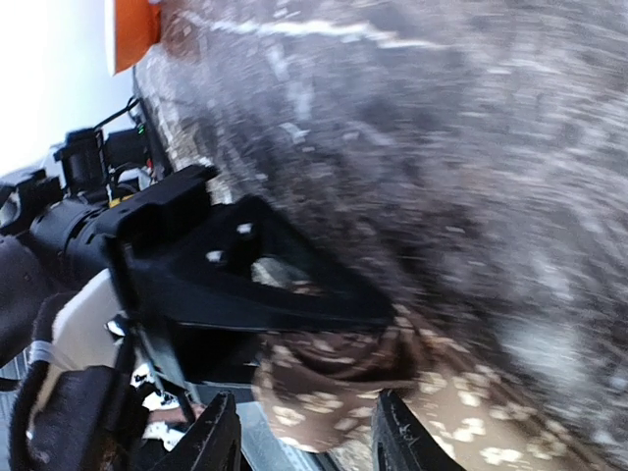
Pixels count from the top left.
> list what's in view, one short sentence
A black gripper, a brown mottled item, a grey marbled surface, a tan blotchy area, part of an orange object, and dark hardware with cables.
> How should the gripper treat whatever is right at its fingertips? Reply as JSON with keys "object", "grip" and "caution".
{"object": "brown mottled item at the fingertips", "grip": "close slowly with light force", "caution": "material is unclear from this view, so check the hold before lifting"}
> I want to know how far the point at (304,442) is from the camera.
11.0 centimeters.
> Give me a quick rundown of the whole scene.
A black gripper reaches in from the left over a grey, marbled-looking surface, with its tips at a brown mottled item. There's a tan area with pale blotches along the bottom and part of something orange at the top left. The left side is cluttered with dark hardware and cables.
